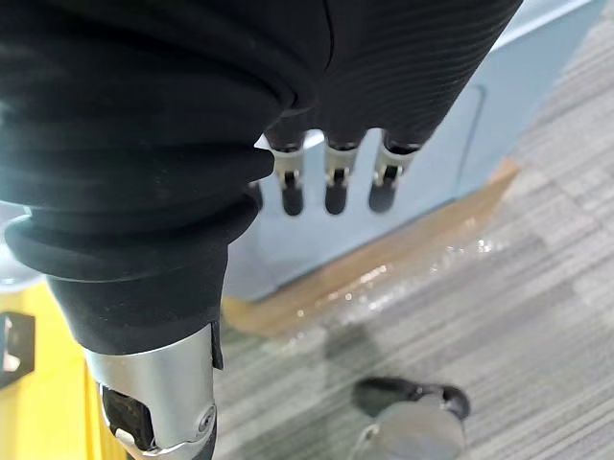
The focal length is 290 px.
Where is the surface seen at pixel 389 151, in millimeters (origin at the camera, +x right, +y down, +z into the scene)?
(36, -36, 115)

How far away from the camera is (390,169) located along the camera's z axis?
0.129 metres

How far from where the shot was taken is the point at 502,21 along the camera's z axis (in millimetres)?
56

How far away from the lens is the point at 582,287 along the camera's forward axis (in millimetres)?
507

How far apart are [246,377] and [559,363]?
1.856 feet

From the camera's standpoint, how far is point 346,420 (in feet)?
1.739

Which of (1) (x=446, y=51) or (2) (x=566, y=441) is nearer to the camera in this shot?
(1) (x=446, y=51)

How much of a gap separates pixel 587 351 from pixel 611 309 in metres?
0.087

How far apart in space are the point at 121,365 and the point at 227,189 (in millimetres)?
49

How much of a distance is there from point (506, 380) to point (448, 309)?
0.470ft

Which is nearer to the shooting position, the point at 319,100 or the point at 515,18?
the point at 319,100

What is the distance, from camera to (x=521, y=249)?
21.75 inches

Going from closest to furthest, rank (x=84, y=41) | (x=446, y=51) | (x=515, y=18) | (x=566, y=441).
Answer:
(x=84, y=41)
(x=446, y=51)
(x=515, y=18)
(x=566, y=441)

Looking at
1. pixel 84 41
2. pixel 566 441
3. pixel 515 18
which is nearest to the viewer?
pixel 84 41

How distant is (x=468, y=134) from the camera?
0.990 feet

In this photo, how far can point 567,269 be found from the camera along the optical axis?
522 mm

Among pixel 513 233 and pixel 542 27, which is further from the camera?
pixel 513 233

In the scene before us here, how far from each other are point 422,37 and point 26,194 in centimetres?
7.9

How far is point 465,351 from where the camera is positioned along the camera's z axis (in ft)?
1.716

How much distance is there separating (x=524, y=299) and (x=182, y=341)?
25.00 inches

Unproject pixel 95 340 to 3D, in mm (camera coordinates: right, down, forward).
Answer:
(-46, 22, 64)

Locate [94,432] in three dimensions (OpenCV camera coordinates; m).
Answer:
(-0.320, 0.299, 0.446)

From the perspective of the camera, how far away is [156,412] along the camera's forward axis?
0.077 meters
